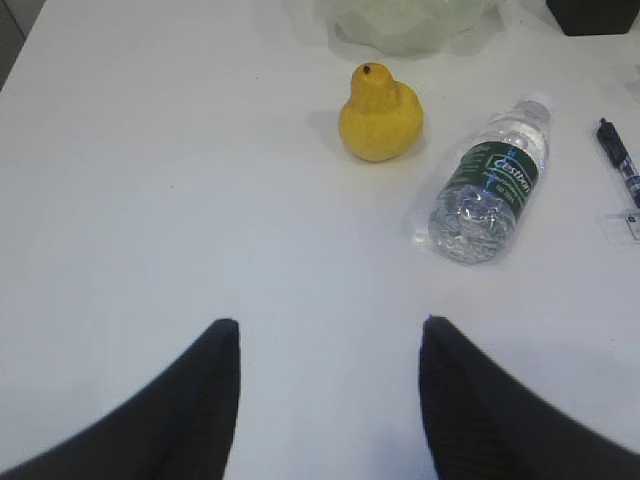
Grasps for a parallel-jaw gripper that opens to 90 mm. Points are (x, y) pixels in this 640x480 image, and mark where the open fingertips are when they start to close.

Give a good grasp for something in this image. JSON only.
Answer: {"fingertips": [[456, 149], [550, 186]]}

